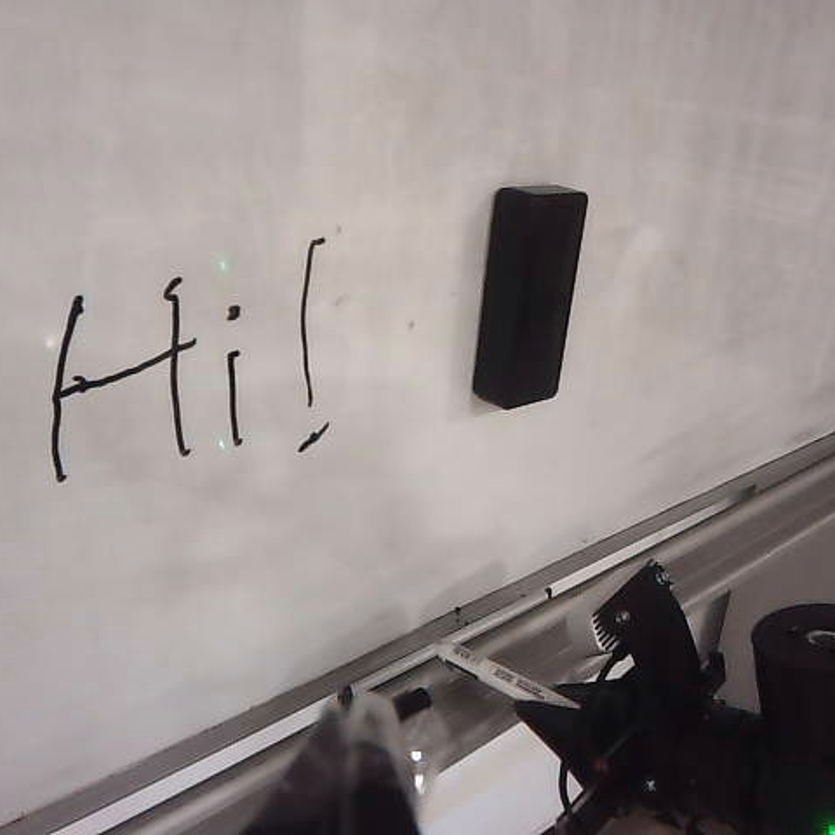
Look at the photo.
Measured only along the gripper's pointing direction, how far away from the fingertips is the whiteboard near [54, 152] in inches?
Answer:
8.9 inches
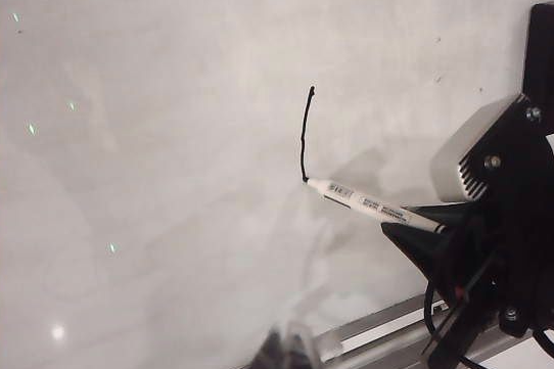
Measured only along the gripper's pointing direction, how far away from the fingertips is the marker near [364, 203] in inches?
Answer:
8.6 inches
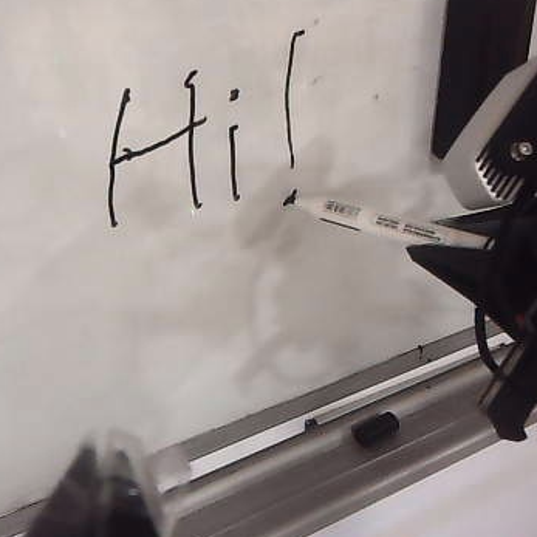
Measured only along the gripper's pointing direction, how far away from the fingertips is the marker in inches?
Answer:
11.0 inches
